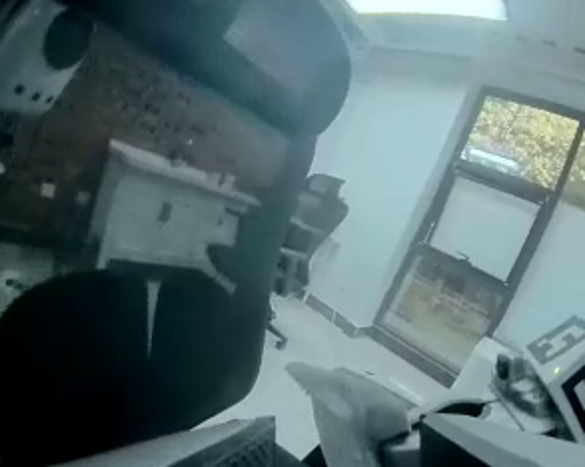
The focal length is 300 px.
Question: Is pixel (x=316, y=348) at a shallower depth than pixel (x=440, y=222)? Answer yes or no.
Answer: Yes.

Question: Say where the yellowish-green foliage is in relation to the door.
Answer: Outside, behind the door's glass

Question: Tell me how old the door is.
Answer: Can't tell from the photo

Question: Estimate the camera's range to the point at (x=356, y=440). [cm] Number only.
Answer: 18

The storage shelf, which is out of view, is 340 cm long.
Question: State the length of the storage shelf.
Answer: The storage shelf is 340 cm long.

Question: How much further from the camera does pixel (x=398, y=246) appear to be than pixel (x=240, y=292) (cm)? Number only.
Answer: 213

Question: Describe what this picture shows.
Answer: A tilted, hazy view of a pale-walled room with a dark-framed glass door on the right, and a large dark-edged shape filling much of the left side.

